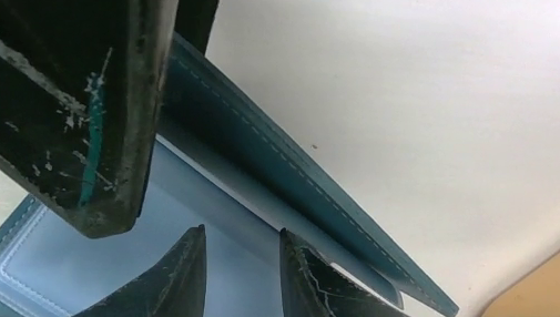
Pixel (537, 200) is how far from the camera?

Roughly 24.8 cm.

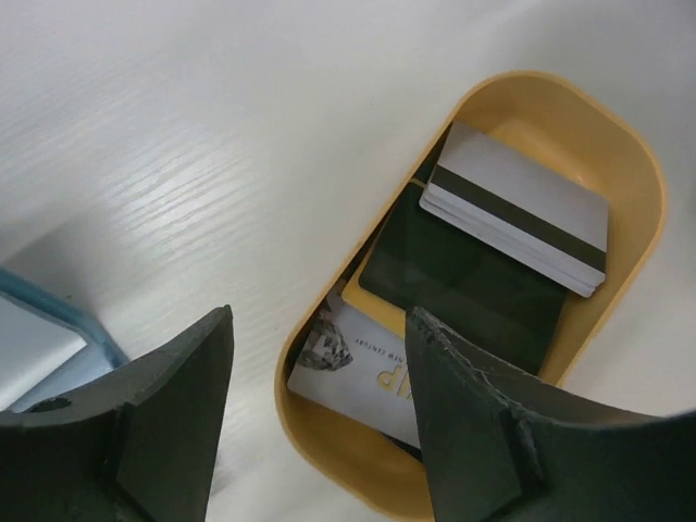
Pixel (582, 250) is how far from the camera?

Roughly 21.1 cm.

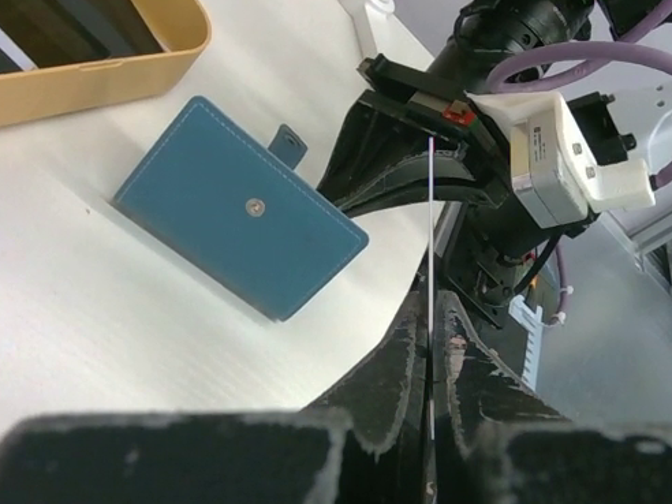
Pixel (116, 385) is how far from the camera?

Roughly 26.7 cm.

